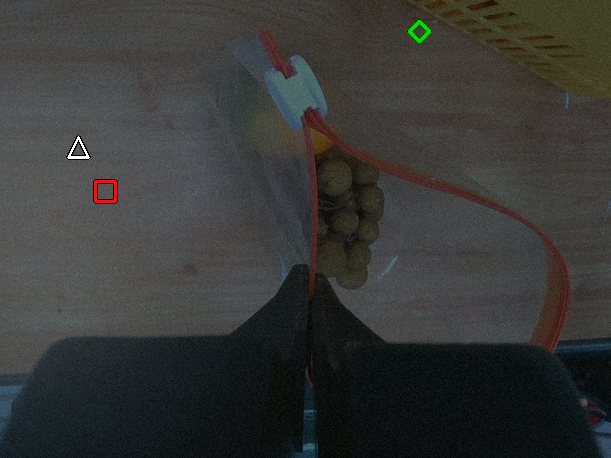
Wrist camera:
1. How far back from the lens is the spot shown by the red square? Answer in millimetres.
About 344 mm.
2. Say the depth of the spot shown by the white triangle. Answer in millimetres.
About 329 mm.
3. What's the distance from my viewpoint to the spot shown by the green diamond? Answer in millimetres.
About 333 mm.
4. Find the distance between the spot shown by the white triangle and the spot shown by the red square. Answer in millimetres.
About 44 mm.
